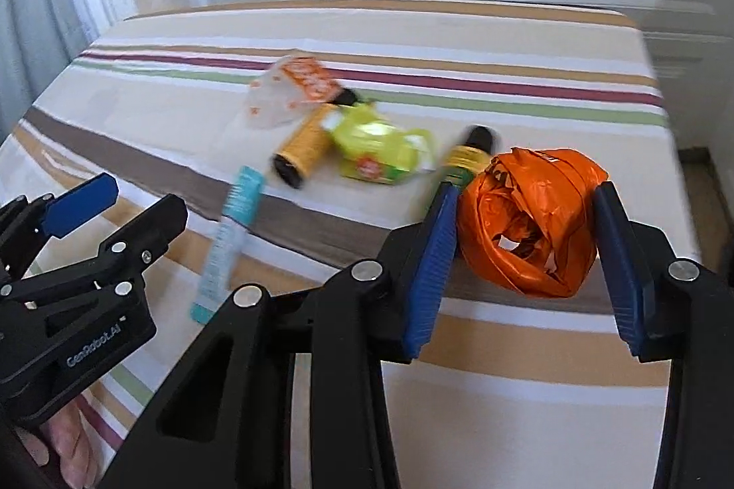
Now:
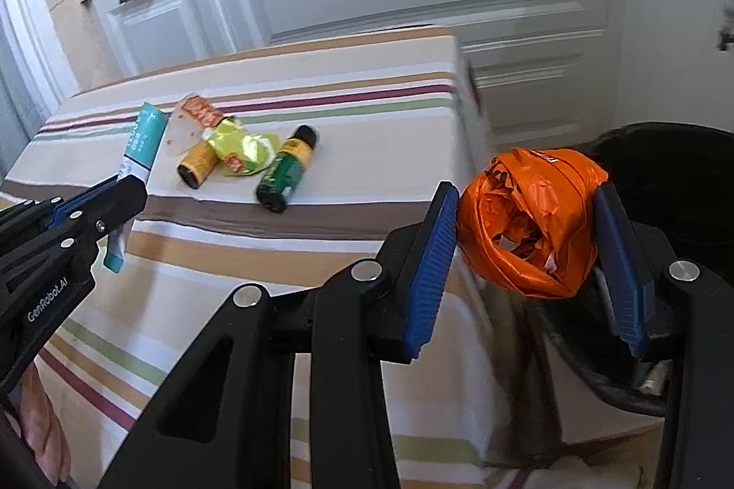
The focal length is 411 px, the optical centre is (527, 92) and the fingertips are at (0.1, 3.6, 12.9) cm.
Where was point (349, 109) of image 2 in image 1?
[523, 106]
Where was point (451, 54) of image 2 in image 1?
[641, 53]
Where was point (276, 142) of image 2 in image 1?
[433, 144]
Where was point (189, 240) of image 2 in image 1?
[286, 271]
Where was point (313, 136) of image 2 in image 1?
[490, 143]
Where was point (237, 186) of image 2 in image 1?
[364, 197]
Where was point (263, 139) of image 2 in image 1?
[414, 136]
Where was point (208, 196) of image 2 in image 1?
[317, 205]
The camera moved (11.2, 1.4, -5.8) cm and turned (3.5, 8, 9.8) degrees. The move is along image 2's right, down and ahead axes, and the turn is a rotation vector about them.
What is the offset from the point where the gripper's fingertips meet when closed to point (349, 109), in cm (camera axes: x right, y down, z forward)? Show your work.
Same point in image 1: (523, 106)
Lens distortion: too large to triangulate
Estimated depth ~ 31.4 cm
Right of the camera ~ -14.6 cm
Down from the camera ~ 1.4 cm
From the fingertips = (right, down, depth) - fingertips = (-14.6, 1.4, 31.4) - (0.1, 3.6, 12.9) = (-14.7, -2.2, 18.5) cm
If I closed now, would that point be between the fingertips? no
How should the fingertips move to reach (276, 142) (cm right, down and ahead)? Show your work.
Same point in image 1: (433, 144)
Lens distortion: too large to triangulate
Estimated depth ~ 26.9 cm
Right of the camera ~ -19.1 cm
Down from the camera ~ 3.9 cm
From the fingertips = (right, down, depth) - fingertips = (-19.1, 3.9, 26.9) - (0.1, 3.6, 12.9) = (-19.2, 0.3, 14.0) cm
If I closed now, would that point be between the fingertips? no
